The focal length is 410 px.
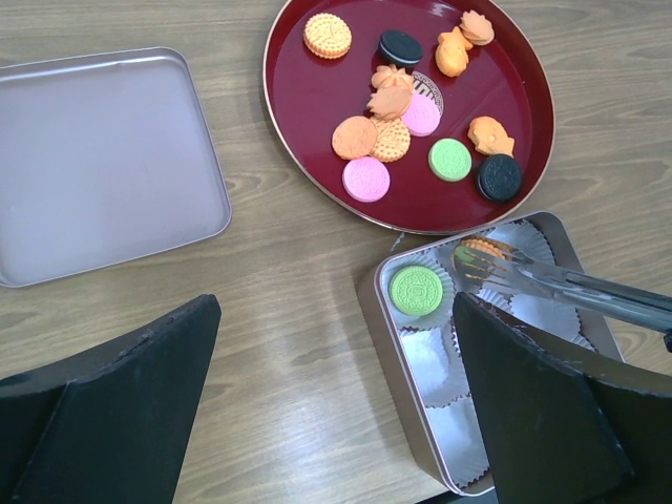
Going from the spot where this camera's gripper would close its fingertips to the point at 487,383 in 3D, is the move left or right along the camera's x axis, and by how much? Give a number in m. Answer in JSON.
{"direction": "right", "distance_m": 0.044}

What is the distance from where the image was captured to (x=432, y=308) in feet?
1.16

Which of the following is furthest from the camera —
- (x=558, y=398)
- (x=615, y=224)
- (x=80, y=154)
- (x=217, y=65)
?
(x=615, y=224)

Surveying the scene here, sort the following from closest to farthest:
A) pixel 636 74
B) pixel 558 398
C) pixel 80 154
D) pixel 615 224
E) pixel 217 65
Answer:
pixel 558 398
pixel 80 154
pixel 217 65
pixel 615 224
pixel 636 74

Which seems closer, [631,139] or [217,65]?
[217,65]

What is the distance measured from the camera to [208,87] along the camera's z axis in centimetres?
37.6

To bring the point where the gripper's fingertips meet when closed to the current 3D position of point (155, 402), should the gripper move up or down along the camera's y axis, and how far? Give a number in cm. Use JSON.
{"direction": "down", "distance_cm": 1.8}

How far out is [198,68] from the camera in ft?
1.24

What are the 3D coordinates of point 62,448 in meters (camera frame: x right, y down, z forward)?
(-0.046, 0.032, 0.067)

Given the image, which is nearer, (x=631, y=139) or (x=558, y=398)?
(x=558, y=398)

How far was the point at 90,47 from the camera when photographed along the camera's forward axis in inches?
14.23

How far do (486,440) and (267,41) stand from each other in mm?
373

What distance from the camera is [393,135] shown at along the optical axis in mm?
387

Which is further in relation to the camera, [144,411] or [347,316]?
[347,316]

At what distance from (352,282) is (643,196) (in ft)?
1.16

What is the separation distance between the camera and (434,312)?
35.3 centimetres

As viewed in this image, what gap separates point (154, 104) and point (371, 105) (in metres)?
0.19

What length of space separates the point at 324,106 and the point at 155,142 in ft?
0.52

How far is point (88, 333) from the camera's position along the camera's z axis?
310 millimetres

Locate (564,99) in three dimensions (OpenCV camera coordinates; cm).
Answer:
(25.6, -17.8, 46.2)

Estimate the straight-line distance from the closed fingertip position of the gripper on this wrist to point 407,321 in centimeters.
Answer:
21.2

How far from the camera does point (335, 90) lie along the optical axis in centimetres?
40.0

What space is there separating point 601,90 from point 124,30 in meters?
0.52

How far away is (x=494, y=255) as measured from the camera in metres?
0.32

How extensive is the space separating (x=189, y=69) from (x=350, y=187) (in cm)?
18.0

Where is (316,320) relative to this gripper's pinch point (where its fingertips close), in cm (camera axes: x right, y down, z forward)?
(-1.8, 3.8, 19.9)

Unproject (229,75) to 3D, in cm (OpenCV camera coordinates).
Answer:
(-10.4, -17.0, 38.3)
